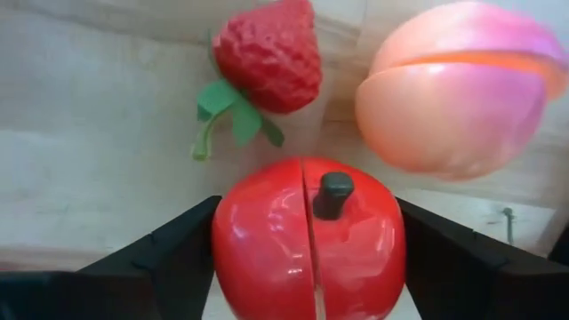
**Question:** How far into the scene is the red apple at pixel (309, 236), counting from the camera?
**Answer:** about 0.075 meters

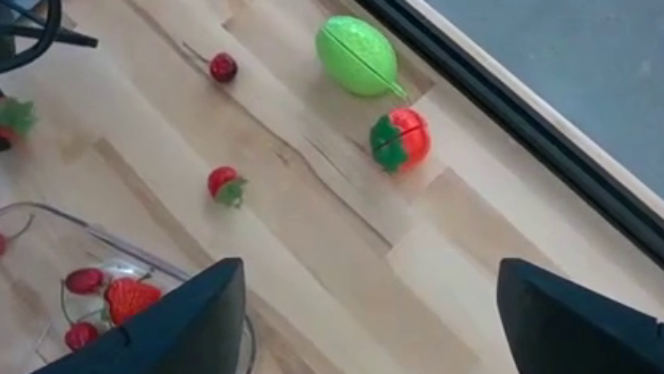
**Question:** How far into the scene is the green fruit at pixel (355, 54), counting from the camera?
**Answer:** about 0.379 meters

